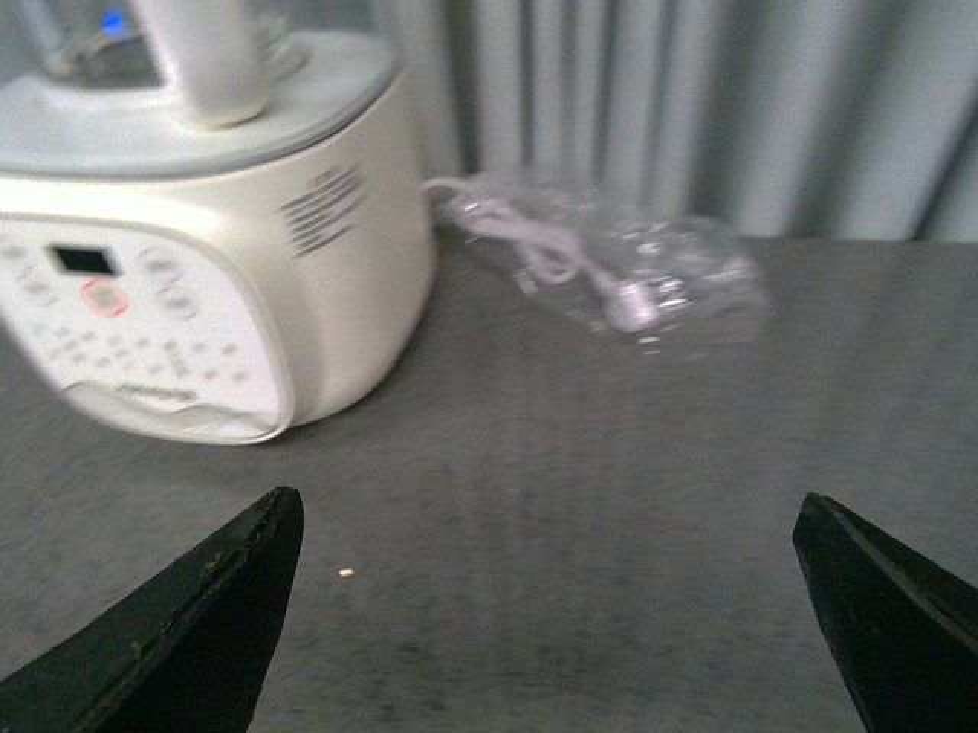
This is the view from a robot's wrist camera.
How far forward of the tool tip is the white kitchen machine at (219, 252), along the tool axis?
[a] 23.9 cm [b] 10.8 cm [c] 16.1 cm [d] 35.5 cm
[c] 16.1 cm
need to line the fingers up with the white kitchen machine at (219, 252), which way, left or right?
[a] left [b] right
[a] left
